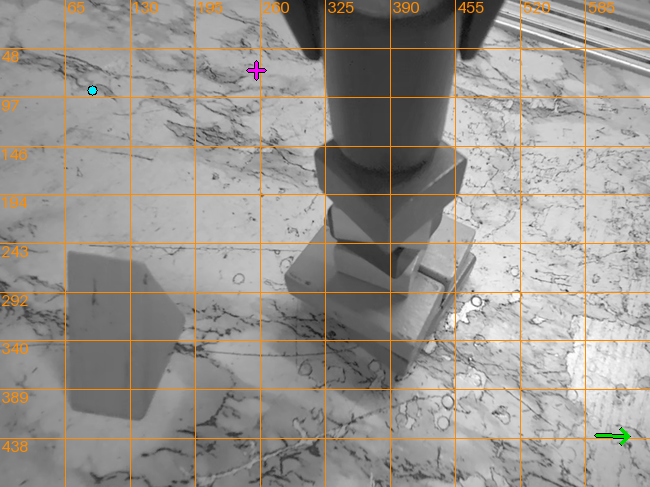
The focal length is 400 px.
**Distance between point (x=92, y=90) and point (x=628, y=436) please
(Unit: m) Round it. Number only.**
0.34

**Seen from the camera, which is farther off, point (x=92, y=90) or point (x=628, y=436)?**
point (x=92, y=90)

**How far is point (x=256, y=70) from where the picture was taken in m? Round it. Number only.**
0.29

